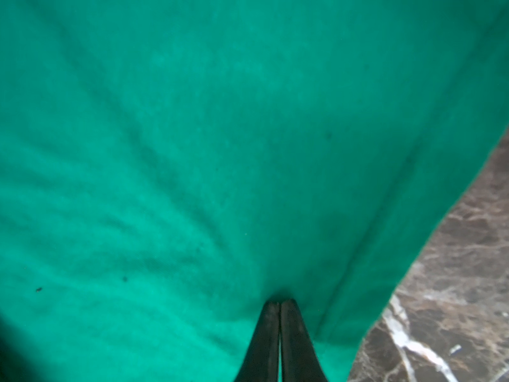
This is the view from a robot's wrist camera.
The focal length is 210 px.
the green cloth at (x=221, y=154) vertical displacement from fingertip boresight, wrist camera:
up by 6.4 centimetres
depth at the green cloth at (x=221, y=154):
7.7 centimetres
the green cloth at (x=221, y=154) left or right of hand:
left
